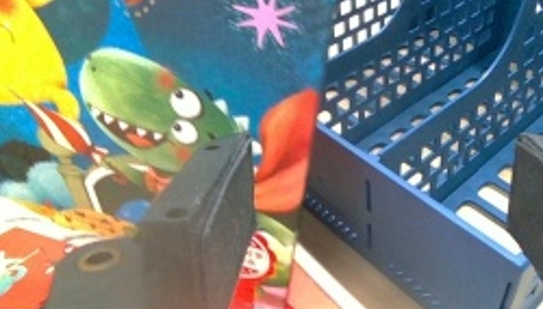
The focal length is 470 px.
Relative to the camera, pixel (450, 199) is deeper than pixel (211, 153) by 214 millimetres.
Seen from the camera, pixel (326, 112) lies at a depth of 332 millimetres.
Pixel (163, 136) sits 208 millimetres from the camera.
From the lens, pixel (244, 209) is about 99 millimetres away.
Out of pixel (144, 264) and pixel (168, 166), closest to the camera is pixel (144, 264).
